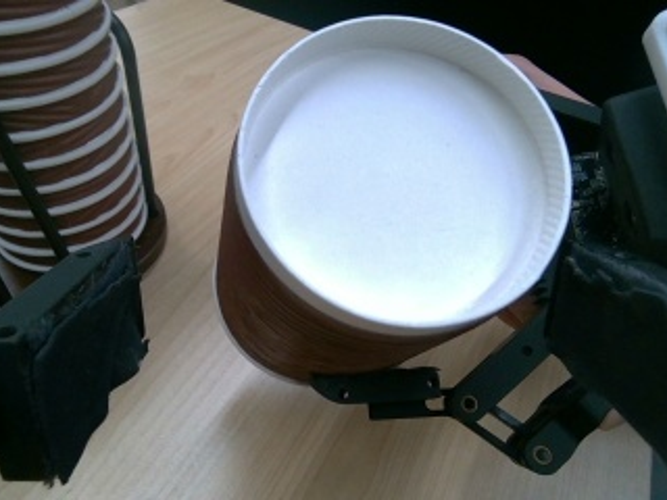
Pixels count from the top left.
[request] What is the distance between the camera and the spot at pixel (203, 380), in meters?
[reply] Approx. 0.225 m
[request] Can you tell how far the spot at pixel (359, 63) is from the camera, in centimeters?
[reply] Approx. 8.3 cm
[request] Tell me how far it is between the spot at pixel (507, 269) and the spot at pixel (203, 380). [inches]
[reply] Approx. 7.3 in
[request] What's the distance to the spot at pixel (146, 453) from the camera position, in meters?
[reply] Approx. 0.197 m
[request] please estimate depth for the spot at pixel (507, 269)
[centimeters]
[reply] Approx. 7.8 cm
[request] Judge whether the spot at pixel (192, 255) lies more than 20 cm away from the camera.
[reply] Yes
